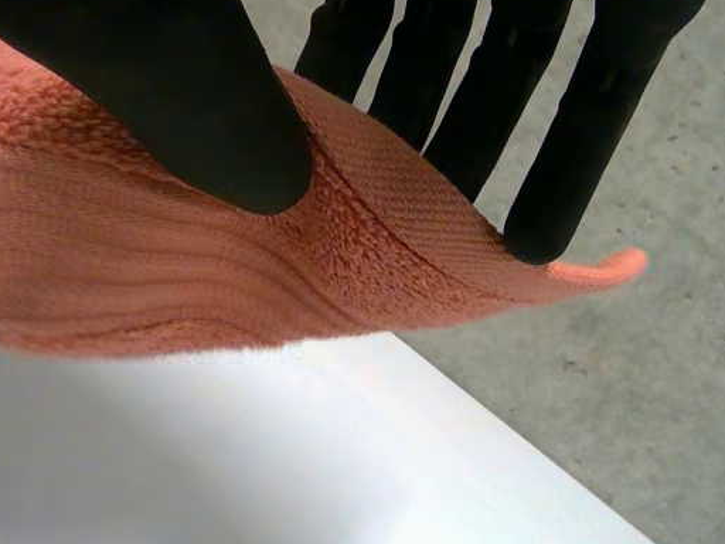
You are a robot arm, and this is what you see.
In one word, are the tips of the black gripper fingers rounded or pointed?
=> Rounded
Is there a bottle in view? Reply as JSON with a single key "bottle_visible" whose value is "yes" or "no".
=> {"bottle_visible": "no"}
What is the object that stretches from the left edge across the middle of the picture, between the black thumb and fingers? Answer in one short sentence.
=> It is an orange-pink towel or cloth.
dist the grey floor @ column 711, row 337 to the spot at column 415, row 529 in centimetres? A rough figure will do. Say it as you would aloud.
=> thirty-nine centimetres
